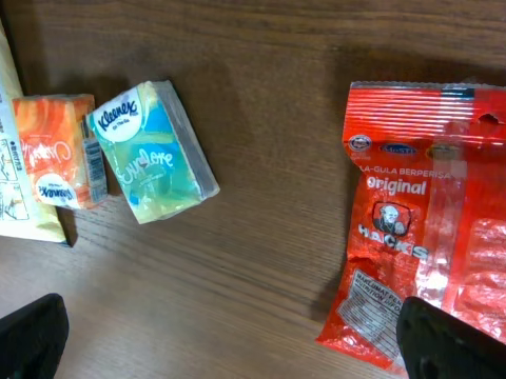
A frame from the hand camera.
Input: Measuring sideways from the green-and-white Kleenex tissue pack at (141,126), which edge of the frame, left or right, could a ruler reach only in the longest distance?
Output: right
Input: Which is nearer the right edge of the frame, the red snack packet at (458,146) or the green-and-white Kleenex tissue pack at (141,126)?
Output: the red snack packet
